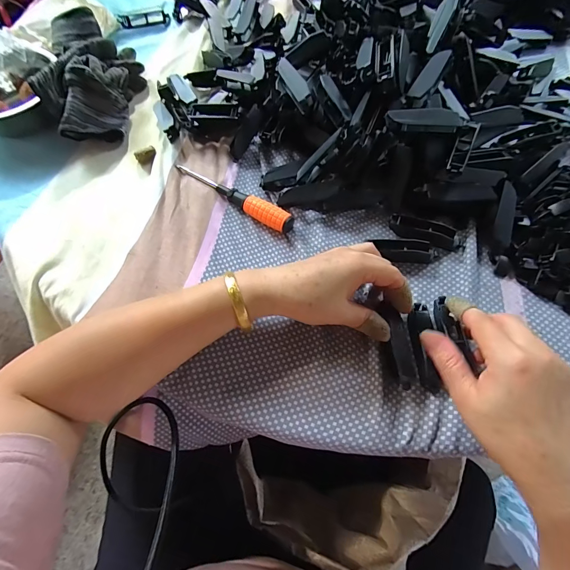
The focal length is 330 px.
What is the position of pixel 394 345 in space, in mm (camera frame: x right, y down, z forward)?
(94, 52, 286)

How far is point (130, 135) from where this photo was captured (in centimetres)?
41.9

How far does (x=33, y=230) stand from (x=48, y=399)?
0.707 ft

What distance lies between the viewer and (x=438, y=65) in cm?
34.3

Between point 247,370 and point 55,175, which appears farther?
point 55,175

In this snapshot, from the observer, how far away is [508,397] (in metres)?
0.210

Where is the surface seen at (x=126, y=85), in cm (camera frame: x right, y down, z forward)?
(-21.2, -26.6, 44.1)

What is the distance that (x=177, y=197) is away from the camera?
1.218 ft

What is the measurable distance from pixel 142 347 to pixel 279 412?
4.78 inches

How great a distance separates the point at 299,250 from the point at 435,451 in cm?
21.2

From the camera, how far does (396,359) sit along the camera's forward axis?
28.1 cm

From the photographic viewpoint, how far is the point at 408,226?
34.0 centimetres

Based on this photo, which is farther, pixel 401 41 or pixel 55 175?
pixel 55 175

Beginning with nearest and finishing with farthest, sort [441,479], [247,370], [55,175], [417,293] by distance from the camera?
[247,370] → [417,293] → [55,175] → [441,479]

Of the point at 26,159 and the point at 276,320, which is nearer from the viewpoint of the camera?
the point at 276,320

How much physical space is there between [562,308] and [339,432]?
242 mm

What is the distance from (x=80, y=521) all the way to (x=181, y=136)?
56.7 cm

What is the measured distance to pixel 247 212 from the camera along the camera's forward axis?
35.3 centimetres

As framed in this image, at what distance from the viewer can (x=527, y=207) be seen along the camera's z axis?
1.108 feet

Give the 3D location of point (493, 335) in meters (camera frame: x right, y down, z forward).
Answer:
(0.147, 0.036, 0.233)

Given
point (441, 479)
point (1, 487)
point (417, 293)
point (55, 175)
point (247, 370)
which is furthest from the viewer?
point (441, 479)

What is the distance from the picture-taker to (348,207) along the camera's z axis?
0.367 m

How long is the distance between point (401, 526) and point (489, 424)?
0.298 metres
